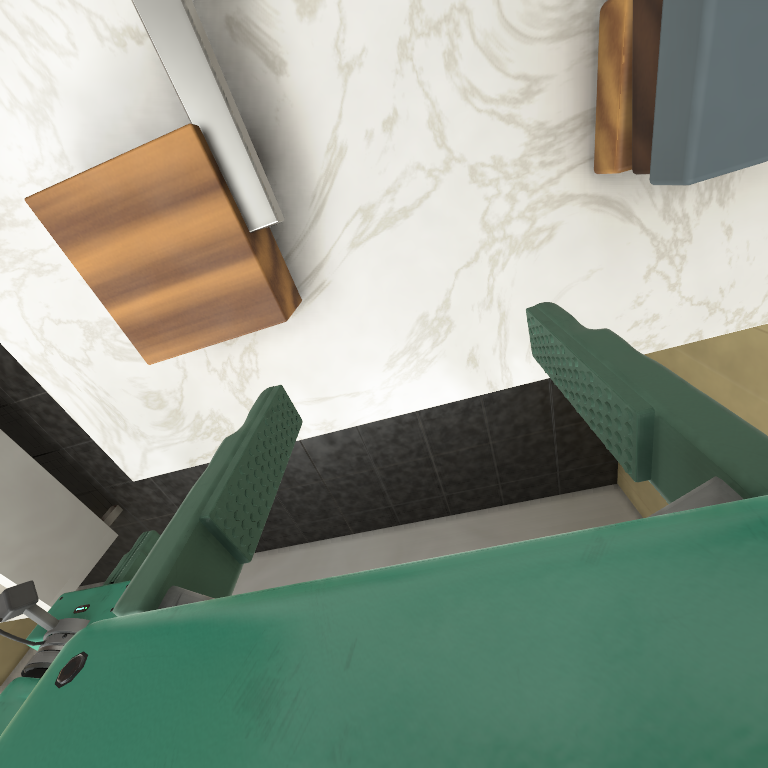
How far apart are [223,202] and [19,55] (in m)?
0.19

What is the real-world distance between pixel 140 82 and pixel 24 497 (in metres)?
1.92

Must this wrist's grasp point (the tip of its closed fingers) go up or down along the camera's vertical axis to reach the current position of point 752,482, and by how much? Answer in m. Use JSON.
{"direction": "down", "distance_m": 0.021}

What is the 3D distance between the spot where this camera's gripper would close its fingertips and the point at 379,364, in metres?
0.22

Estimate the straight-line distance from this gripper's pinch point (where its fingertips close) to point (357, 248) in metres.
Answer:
0.20

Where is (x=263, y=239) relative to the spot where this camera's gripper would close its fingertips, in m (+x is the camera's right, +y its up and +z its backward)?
(-0.107, 0.113, -0.134)

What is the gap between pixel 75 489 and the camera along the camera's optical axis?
179.0 cm

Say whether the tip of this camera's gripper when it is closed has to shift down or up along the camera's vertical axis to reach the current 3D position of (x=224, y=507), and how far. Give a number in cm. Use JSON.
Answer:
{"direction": "down", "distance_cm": 4.1}

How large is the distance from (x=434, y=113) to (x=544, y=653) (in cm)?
32.3

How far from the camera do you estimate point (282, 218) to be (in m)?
0.26

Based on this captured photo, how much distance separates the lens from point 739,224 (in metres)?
0.29

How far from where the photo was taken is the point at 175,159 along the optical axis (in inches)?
8.96

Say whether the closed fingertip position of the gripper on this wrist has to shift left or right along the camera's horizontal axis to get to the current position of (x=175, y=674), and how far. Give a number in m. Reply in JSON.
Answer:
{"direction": "left", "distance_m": 0.035}

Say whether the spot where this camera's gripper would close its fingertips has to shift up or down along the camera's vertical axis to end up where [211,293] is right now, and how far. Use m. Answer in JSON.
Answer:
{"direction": "up", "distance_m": 0.067}

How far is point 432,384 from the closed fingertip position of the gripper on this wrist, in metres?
0.24

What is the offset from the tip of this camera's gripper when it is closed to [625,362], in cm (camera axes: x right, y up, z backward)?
(5.2, 0.0, 6.2)

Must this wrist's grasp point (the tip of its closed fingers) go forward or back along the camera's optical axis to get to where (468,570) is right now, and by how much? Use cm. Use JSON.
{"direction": "back", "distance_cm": 10.3}

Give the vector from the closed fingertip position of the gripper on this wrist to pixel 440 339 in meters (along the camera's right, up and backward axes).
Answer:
(0.050, 0.040, -0.206)

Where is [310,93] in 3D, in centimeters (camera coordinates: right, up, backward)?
(-5.5, 21.6, -25.4)

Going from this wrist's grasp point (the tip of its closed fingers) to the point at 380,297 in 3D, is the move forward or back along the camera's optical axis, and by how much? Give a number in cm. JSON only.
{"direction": "forward", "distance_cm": 18.5}
